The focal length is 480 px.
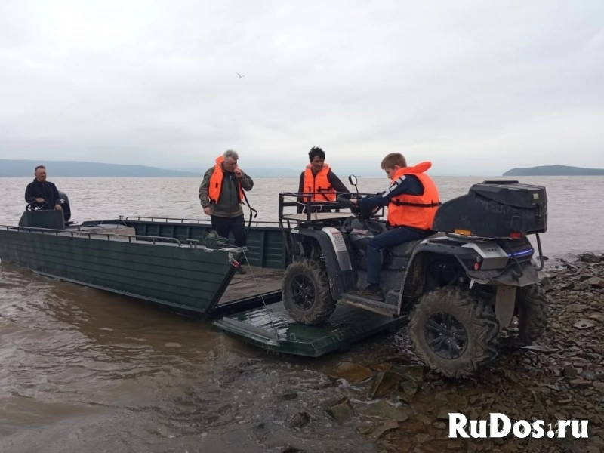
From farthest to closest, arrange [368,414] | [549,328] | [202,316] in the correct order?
[202,316] > [549,328] > [368,414]

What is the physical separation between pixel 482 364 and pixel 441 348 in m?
0.35

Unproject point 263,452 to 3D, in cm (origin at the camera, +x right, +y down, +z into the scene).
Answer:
(-25, 146, 311)

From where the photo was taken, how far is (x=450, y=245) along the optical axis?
11.6ft

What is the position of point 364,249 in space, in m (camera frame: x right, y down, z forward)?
(0.59, 0.22, 4.54)

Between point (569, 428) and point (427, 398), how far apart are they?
929 millimetres

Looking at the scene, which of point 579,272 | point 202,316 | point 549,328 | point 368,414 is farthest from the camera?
point 579,272

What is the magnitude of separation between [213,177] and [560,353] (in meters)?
4.48

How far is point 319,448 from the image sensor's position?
122 inches

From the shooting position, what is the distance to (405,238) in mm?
4043

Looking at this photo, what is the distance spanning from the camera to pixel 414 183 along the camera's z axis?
3.93 m

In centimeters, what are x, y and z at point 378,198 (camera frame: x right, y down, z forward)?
(64, -24, 402)

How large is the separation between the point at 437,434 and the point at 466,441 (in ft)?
0.61

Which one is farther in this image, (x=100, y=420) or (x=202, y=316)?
(x=202, y=316)

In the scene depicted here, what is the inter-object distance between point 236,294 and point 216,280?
1118mm

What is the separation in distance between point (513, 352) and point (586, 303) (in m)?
2.40

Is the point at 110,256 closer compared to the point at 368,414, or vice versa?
the point at 368,414

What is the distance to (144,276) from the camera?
623 cm

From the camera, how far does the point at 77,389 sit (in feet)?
13.8

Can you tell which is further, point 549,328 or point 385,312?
point 549,328

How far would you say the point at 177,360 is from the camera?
15.7 feet

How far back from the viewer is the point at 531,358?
4.09 metres

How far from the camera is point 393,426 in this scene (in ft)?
10.7
